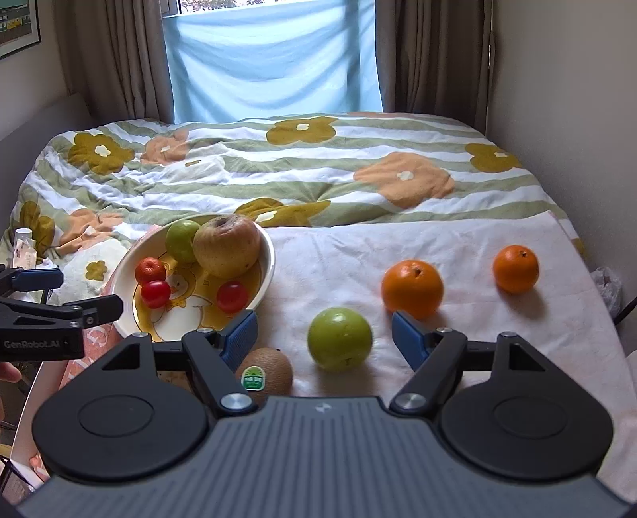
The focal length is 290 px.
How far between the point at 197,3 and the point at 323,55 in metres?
0.737

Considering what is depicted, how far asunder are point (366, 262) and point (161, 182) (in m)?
0.858

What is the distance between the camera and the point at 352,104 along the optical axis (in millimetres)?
1456

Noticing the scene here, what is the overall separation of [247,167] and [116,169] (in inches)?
22.53

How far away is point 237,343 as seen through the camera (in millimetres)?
109

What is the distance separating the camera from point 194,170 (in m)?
0.912

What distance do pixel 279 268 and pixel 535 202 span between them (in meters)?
0.702

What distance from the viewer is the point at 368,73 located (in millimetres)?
1348

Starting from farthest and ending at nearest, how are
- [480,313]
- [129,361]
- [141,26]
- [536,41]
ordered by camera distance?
[141,26]
[536,41]
[480,313]
[129,361]

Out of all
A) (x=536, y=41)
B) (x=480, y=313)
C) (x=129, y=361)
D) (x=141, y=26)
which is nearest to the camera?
(x=129, y=361)

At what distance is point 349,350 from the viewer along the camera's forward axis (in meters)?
0.219

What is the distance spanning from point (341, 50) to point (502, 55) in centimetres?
78.6

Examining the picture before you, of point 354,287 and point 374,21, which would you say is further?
point 374,21

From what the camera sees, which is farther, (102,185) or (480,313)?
(102,185)

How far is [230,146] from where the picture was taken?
3.266ft

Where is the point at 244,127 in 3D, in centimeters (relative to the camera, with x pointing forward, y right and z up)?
(107.3, -30.2, 45.9)

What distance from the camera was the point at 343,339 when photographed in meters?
0.219

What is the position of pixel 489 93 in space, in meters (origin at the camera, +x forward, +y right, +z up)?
(1.134, 0.812, 0.732)

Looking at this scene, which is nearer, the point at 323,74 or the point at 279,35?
the point at 279,35

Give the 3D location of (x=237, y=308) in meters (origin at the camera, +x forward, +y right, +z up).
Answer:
(0.273, -0.081, -0.061)

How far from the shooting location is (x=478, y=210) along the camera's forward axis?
0.678 meters

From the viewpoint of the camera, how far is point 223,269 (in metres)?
0.288

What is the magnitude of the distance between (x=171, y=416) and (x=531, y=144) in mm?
1297
